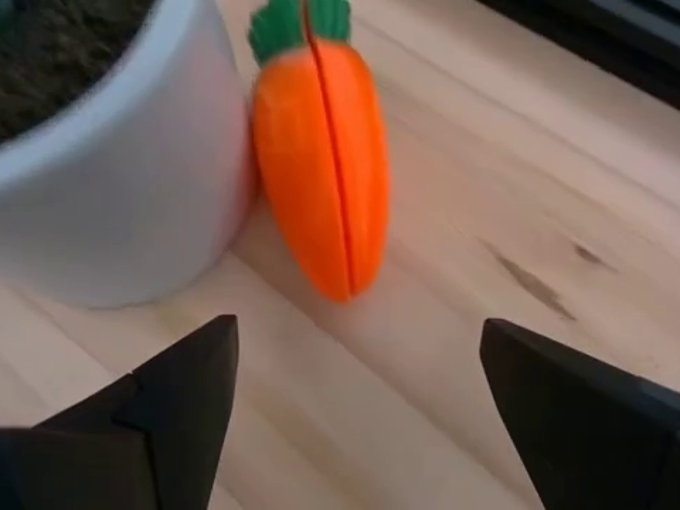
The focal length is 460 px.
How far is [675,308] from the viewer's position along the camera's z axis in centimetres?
14.3

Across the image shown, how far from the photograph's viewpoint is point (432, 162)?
160mm

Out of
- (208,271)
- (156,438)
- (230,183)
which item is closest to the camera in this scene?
(156,438)

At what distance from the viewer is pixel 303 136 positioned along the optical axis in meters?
0.118

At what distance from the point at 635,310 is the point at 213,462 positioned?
128 millimetres

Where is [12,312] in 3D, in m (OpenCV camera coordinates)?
(-0.106, 0.019, 0.141)

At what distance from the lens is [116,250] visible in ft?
0.326

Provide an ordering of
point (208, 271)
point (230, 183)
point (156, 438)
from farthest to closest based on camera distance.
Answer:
point (208, 271), point (230, 183), point (156, 438)

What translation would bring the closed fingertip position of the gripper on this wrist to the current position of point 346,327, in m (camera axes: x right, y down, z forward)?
(-0.002, 0.002, 0.031)

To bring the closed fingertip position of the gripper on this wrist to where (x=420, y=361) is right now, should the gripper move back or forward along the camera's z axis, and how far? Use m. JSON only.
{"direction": "forward", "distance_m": 0.028}

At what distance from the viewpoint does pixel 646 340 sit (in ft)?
0.458

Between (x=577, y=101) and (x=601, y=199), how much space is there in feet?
0.127

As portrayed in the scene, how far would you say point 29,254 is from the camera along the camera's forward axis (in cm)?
8.8

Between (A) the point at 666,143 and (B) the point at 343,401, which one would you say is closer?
(B) the point at 343,401

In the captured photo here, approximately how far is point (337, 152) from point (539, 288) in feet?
0.252

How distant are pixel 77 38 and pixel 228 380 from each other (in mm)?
75

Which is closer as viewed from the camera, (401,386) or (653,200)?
(401,386)

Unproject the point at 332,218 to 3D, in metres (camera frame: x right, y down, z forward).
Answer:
(-0.002, -0.009, 0.116)

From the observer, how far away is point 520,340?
9.5 centimetres

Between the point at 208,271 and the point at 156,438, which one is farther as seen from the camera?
the point at 208,271

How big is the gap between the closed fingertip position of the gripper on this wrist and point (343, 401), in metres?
0.033

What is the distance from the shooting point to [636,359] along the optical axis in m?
0.138

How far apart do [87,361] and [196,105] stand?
9.1 centimetres

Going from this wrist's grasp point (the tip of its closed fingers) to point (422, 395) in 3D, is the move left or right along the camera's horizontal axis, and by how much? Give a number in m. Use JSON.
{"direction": "right", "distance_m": 0.020}

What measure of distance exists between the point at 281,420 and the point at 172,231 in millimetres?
63

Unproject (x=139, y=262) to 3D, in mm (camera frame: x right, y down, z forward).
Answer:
(-49, 2, 109)

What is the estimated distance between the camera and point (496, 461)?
0.128 m
